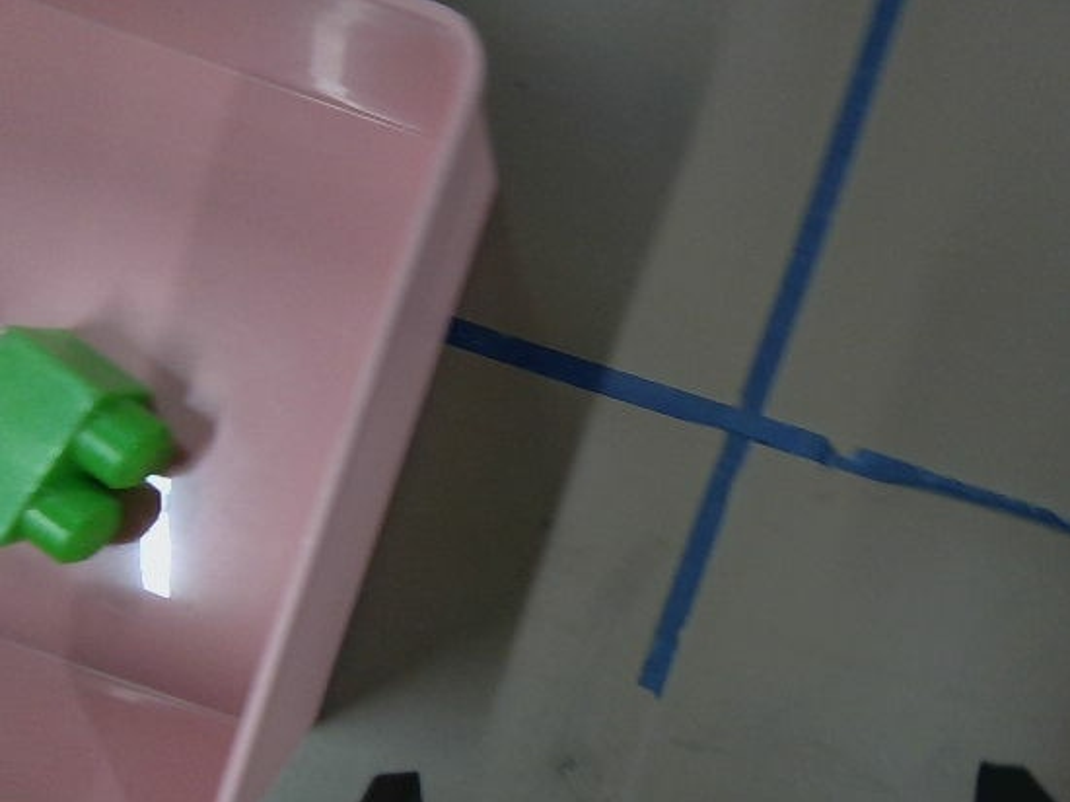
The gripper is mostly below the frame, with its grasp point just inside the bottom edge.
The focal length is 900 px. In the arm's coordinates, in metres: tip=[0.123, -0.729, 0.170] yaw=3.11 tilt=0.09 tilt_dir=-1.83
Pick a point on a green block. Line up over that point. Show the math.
Green block: pixel (84, 438)
Spot straight below the gripper: (652, 612)
Error right in the picture ~ -0.185 m
Error up in the picture ~ 0.067 m
Picture right, in the arm's axes = (cos(yaw), sin(yaw)) = (cos(3.11), sin(3.11)) = (-1.000, 0.032)
Picture up, in the arm's axes = (-sin(yaw), cos(yaw)) = (-0.032, -1.000)
Move = error right * picture right + error up * picture up = -0.185 * (-1.000, 0.032) + 0.067 * (-0.032, -1.000) = (0.183, -0.073) m
Target = tip + move = (0.123, -0.729) + (0.183, -0.073) = (0.306, -0.802) m
Length of the move = sqrt(0.183**2 + (-0.073)**2) = 0.197 m
Lined up already (within 0.02 m)? 0.197 >= 0.02, so no
